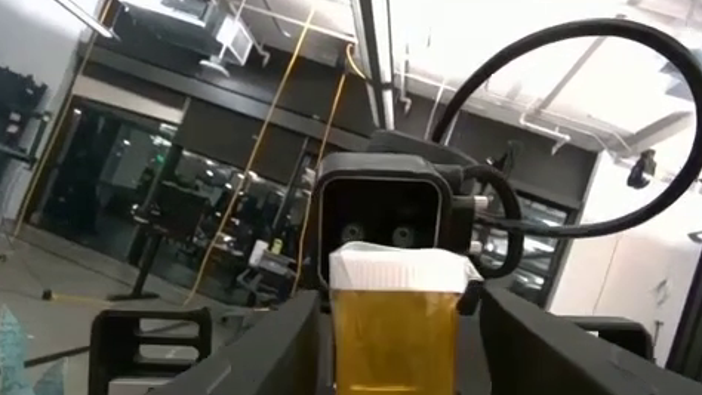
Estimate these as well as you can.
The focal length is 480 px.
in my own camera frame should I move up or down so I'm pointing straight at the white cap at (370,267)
up

